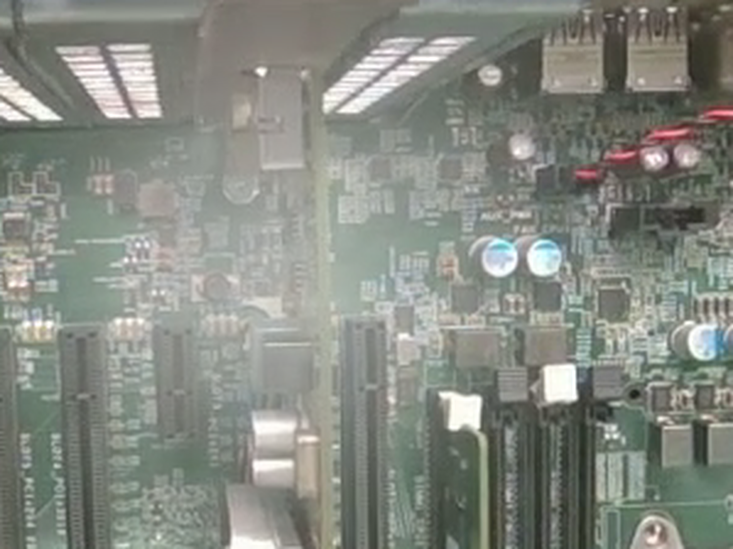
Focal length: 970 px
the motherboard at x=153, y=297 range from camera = 20.9 centimeters
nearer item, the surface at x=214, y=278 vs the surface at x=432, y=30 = the surface at x=432, y=30
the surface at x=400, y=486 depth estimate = 22.1 centimeters
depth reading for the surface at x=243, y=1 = 10.1 centimeters
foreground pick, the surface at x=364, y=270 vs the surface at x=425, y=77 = the surface at x=425, y=77
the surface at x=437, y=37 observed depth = 12.3 centimeters
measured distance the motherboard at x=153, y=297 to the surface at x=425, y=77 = 8.4 centimeters
